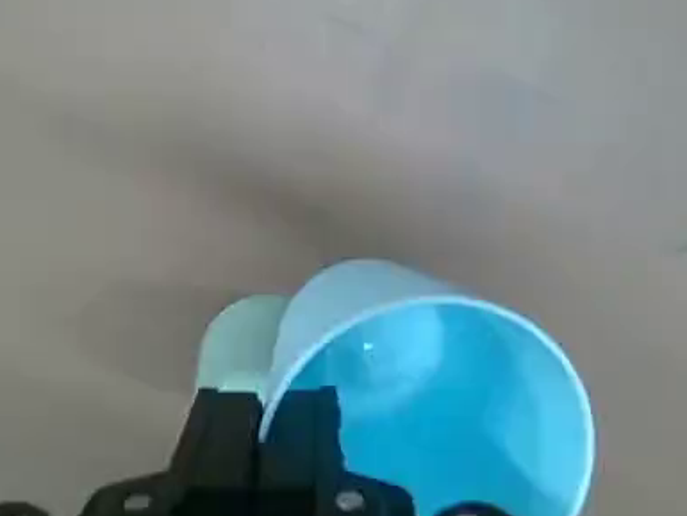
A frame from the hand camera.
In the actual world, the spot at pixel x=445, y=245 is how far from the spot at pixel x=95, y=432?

23.4 cm.

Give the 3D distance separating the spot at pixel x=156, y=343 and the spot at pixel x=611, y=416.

26.2 cm.

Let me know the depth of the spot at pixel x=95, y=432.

41.3 cm.

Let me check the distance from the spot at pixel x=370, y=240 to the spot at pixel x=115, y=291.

14.8 cm.

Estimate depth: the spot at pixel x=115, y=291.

39.1 cm.

